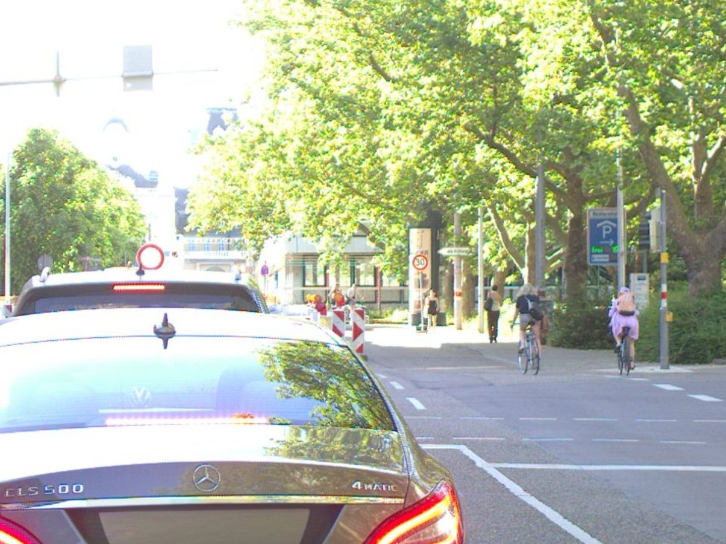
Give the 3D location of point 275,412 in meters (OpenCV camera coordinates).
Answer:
(-0.28, 0.45, 8.48)

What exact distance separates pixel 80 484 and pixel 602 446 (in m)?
18.5

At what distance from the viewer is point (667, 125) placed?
53977 millimetres

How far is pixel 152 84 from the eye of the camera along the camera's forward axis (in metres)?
49.8

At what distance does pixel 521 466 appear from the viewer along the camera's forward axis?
22.5 meters

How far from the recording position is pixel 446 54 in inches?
2701

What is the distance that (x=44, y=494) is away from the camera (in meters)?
7.48

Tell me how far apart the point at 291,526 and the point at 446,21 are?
201 ft

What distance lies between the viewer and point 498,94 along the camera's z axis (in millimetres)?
68124

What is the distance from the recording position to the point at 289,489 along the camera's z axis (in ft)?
25.0

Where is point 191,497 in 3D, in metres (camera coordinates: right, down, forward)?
(-0.49, 0.64, 7.51)

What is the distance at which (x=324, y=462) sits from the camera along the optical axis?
7.63 metres

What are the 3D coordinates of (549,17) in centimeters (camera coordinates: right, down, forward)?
(395, -536, 5617)

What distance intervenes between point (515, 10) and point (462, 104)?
12929 millimetres

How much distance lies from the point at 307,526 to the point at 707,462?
16.6m

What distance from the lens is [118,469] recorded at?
7.53m
